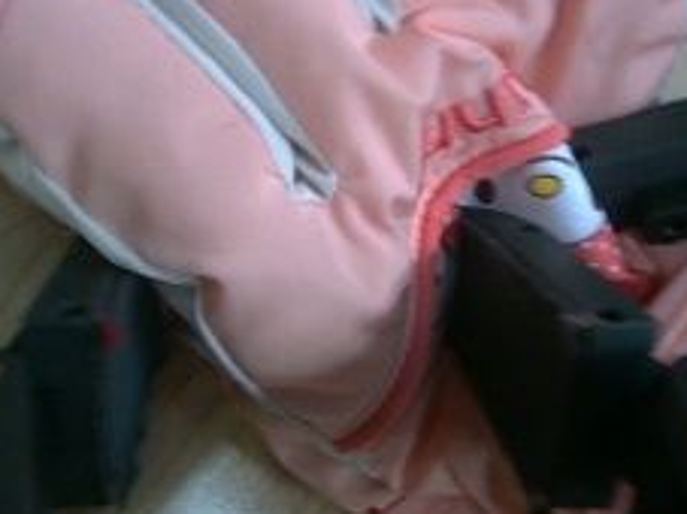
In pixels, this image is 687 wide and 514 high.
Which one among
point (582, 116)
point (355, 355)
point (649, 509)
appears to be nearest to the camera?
point (649, 509)

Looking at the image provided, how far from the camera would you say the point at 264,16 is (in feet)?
0.256

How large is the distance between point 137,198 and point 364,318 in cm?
3.6

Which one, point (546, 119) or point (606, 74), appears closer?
point (546, 119)

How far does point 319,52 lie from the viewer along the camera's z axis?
0.080 meters

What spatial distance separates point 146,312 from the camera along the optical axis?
0.276 ft

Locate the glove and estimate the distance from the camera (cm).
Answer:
(213, 179), 8.7 cm

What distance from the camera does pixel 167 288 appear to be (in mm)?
84

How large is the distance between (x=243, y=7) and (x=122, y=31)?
16 millimetres

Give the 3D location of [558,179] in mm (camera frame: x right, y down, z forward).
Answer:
(27, -10, 88)

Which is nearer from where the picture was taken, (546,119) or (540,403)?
(540,403)

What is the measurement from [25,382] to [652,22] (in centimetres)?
11.4

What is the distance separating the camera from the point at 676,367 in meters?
0.071

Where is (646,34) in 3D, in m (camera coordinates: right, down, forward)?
(0.051, -0.038, 0.119)

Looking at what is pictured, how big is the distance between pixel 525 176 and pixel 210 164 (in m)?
0.042

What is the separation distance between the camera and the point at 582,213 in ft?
0.296

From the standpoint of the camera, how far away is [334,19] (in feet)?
0.263

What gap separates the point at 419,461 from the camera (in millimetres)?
110
